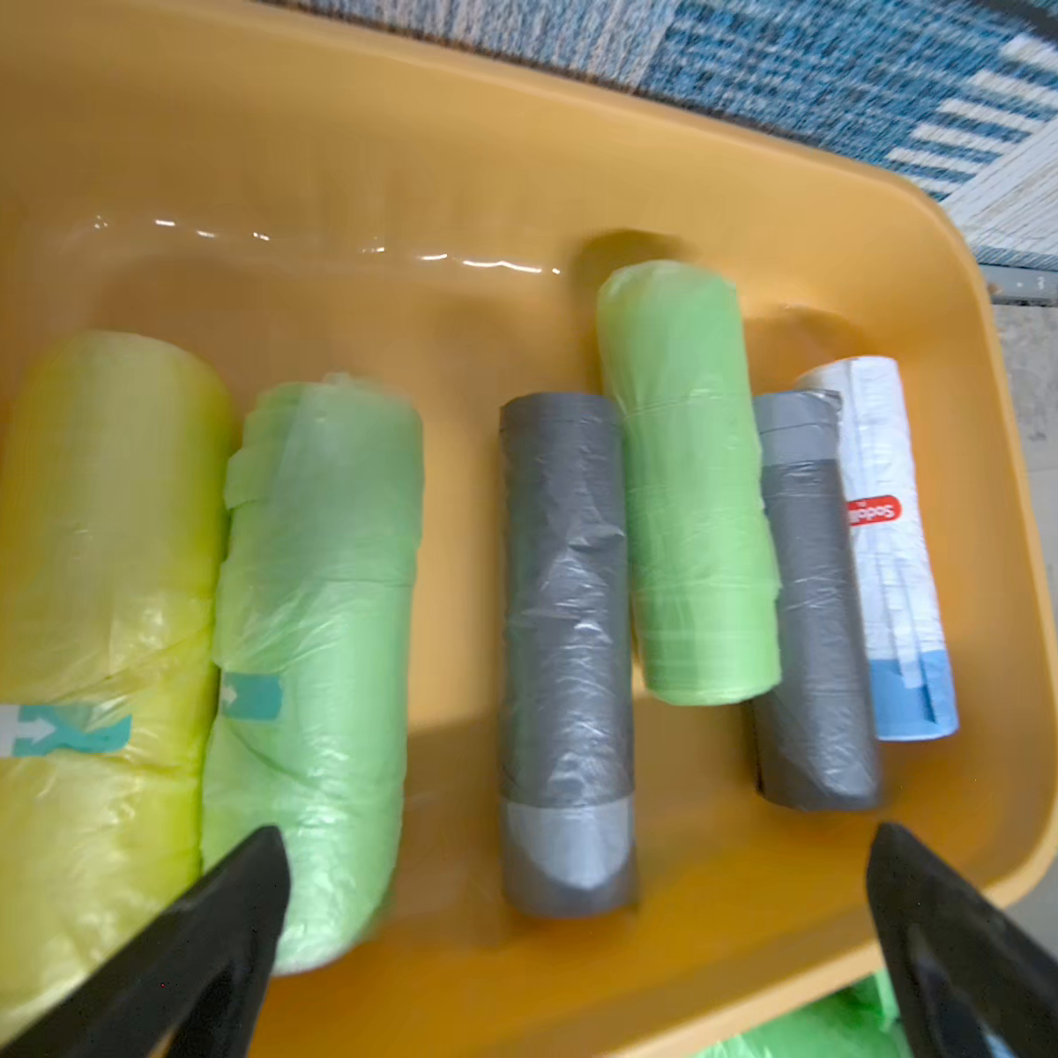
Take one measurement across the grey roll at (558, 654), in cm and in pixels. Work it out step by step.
Real size ~ 3.6 cm
Edges: (505, 656), (630, 653)
Apparent size = sqrt((630 - 505)**2 + (656 - 653)**2) = 125 px
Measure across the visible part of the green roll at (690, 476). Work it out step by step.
Real size ~ 13.9 cm
Edges: (663, 261), (720, 703)
Apparent size = sqrt((720 - 663)**2 + (703 - 261)**2) = 446 px
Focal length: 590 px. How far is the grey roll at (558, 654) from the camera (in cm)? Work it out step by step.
Distance = focal length * real size / apparent size = 590 * 3.6 / 125 = 17.0 cm
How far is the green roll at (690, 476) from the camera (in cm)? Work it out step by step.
Distance = focal length * real size / apparent size = 590 * 13.9 / 446 = 18.4 cm
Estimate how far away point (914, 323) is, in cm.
24.7
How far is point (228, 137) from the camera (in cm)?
15.7
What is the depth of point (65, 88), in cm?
13.6
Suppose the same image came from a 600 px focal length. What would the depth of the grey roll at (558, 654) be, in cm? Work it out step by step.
Distance = focal length * real size / apparent size = 600 * 3.6 / 125 = 17.3 cm
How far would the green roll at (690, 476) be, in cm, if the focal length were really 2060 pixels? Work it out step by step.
Distance = focal length * real size / apparent size = 2060 * 13.9 / 446 = 64.2 cm
